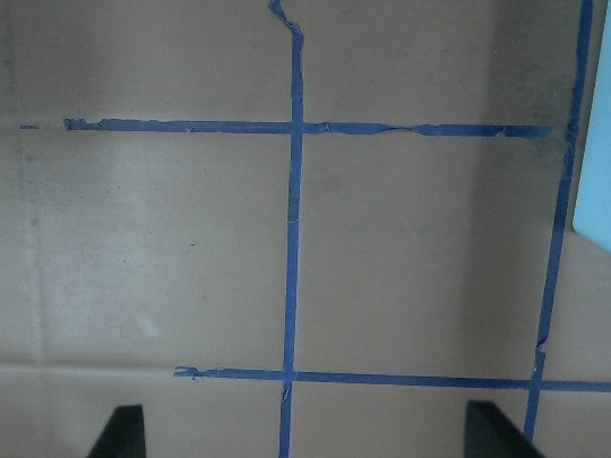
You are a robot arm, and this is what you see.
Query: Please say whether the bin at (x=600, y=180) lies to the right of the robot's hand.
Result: yes
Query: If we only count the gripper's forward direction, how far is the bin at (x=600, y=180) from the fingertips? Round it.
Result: 0.27 meters from the fingertips.
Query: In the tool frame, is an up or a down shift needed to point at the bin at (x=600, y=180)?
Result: You'd move up.
